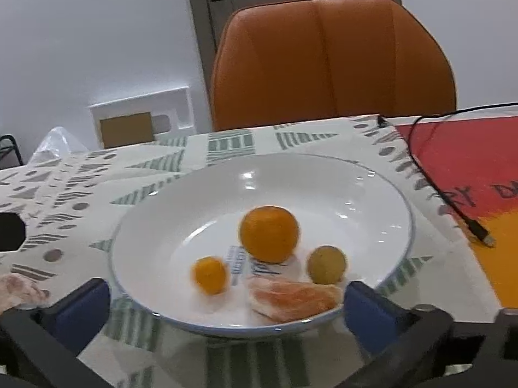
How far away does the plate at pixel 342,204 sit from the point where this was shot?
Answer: 0.308 metres
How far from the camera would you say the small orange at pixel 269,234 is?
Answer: 0.269 metres
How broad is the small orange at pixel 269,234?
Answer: 0.041 metres
